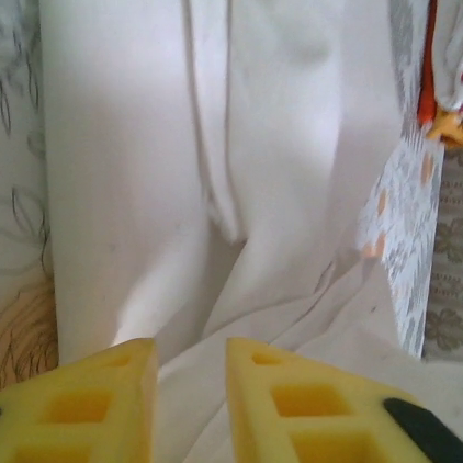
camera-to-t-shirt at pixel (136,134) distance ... 108 mm
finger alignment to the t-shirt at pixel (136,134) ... Left 14 mm; up 40 mm
